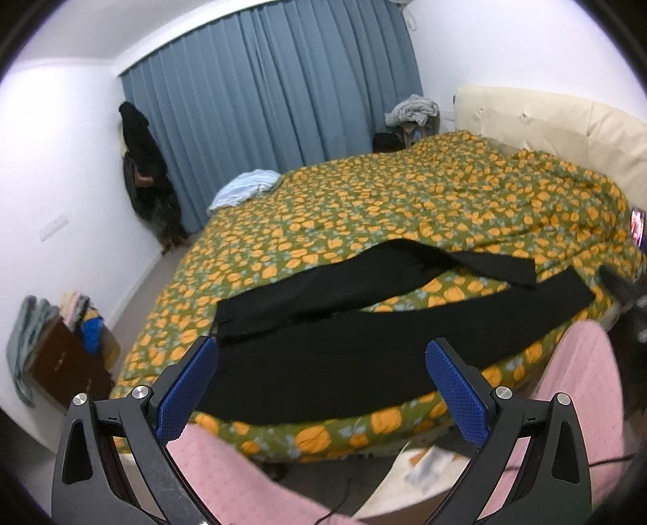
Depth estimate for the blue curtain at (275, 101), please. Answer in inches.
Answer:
81.8 inches
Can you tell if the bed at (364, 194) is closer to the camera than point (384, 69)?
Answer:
Yes
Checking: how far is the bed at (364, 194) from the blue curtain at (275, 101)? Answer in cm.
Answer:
176.3 centimeters
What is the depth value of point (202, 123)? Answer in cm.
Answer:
208.7 centimeters
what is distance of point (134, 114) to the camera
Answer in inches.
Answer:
63.3 inches
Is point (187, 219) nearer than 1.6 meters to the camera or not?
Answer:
No
